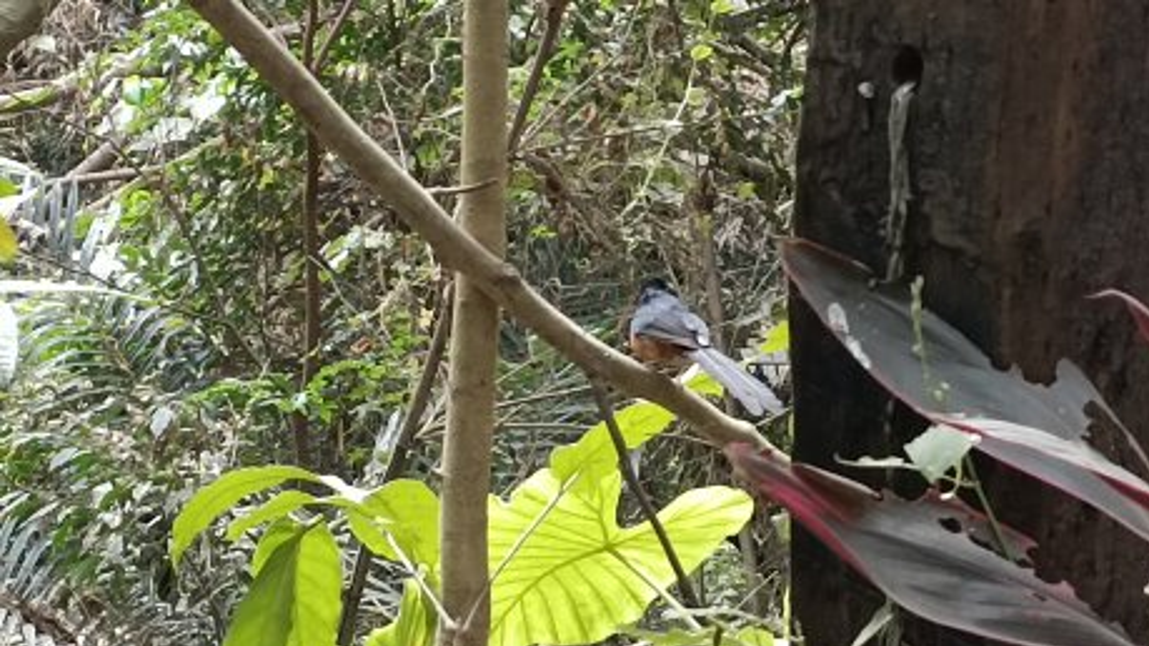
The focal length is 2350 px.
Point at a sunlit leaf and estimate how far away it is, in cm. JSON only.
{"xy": [589, 559], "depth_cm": 233.7}
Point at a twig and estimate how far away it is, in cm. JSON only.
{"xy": [399, 456], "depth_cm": 259.2}
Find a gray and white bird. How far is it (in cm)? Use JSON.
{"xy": [694, 344], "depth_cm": 303.6}
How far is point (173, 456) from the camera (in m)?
3.295
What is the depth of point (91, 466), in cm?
326.1
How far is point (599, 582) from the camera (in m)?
2.373
